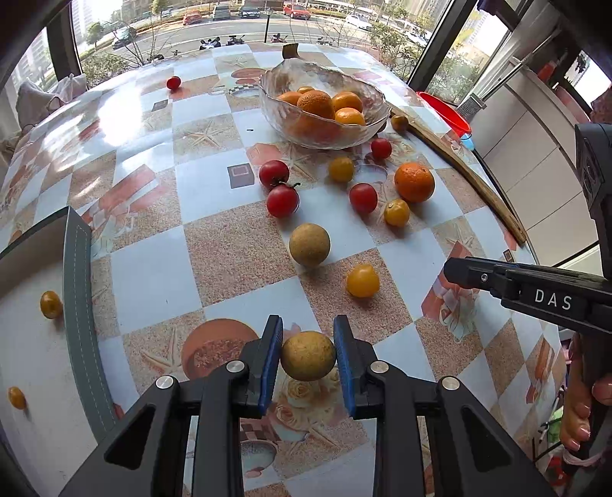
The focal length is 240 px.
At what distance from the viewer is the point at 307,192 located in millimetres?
184

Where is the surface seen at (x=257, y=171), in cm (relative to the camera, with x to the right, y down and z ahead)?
(-4.2, -7.5, 18.4)

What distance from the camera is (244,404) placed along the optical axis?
6.3 cm

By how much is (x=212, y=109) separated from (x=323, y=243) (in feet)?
0.67

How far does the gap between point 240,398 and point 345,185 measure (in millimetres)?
178

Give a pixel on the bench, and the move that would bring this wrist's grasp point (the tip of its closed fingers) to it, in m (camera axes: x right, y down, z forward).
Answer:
(153, 275), offset (-0.106, -0.025, 0.006)

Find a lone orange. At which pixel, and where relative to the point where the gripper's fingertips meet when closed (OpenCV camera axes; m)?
[414, 182], offset (0.091, -0.103, 0.049)

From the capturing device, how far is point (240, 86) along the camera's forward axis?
232mm

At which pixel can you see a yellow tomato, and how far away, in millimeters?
(361, 280), 148 millimeters

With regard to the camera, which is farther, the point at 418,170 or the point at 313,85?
the point at 313,85

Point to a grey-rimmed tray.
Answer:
[79, 298]

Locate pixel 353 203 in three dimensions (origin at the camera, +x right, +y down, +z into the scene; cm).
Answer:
(3.5, -4.5, 17.8)

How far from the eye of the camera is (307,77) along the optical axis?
0.21 m

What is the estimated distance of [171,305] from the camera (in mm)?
133

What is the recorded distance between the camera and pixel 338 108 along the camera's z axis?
20.2 cm

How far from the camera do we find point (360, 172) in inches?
8.07

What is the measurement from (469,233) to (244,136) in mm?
249

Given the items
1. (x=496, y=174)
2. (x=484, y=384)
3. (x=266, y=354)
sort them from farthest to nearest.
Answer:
(x=496, y=174) > (x=484, y=384) > (x=266, y=354)

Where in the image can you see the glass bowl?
(278, 83)

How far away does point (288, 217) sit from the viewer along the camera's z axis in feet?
0.57

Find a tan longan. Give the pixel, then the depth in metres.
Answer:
(308, 354), 0.101 metres

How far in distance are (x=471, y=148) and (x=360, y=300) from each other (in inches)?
60.65

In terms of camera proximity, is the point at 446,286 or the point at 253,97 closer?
the point at 446,286
